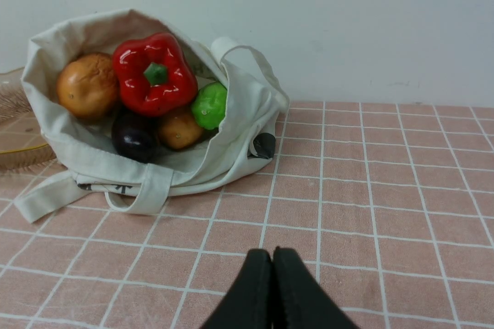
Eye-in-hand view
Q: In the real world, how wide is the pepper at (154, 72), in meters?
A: 0.069m.
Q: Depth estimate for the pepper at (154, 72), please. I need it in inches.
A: 15.8in.
